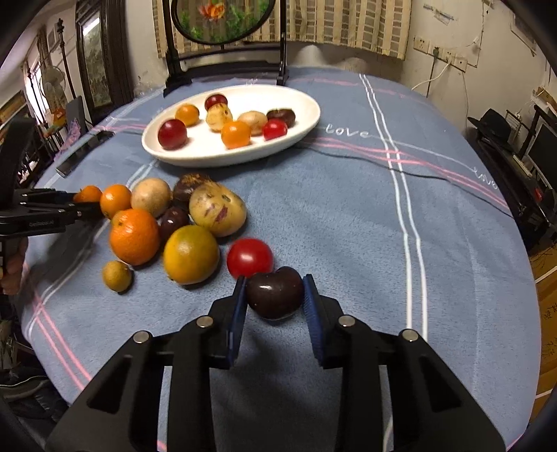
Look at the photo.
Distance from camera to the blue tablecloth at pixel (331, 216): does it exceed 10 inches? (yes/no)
No
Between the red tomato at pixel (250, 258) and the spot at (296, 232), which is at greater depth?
spot at (296, 232)
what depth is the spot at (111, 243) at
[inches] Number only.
5.1
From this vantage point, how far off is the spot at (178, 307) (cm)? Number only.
13.2
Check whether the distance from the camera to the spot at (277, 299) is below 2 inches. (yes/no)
No
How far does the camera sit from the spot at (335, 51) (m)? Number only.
0.807
